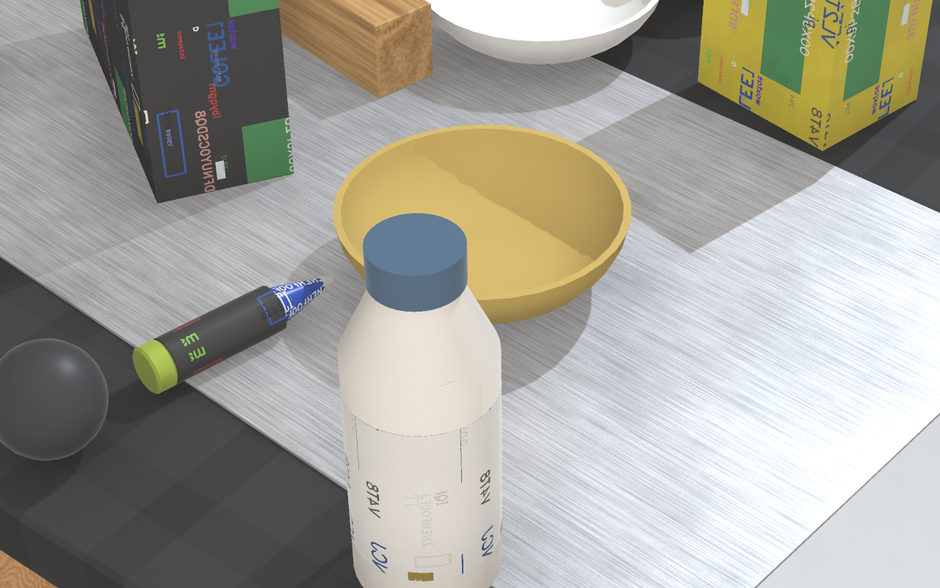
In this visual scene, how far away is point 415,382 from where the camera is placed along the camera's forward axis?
0.533 metres

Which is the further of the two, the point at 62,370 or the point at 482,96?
the point at 482,96

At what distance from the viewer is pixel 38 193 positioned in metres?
0.776

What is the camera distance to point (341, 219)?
0.704 metres

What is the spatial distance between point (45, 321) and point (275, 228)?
0.332ft

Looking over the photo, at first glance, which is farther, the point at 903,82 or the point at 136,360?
the point at 903,82

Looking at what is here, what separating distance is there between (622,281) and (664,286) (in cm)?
1.7

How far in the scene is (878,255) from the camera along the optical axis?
0.735m

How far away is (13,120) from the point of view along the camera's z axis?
0.821 metres

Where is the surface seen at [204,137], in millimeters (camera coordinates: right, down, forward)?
(-109, -64, 758)

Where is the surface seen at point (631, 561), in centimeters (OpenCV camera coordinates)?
(5.3, 8.8, 60.7)

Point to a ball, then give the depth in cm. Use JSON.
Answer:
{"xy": [50, 399], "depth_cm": 62.4}

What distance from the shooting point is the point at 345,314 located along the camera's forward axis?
71.0cm

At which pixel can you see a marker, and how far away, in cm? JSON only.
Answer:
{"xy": [222, 332], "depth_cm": 67.8}

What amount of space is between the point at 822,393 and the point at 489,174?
170 mm

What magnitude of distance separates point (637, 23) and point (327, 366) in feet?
0.796

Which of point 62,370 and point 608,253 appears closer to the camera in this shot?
point 62,370

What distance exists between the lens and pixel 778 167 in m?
0.783

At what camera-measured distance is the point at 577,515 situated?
24.57 inches
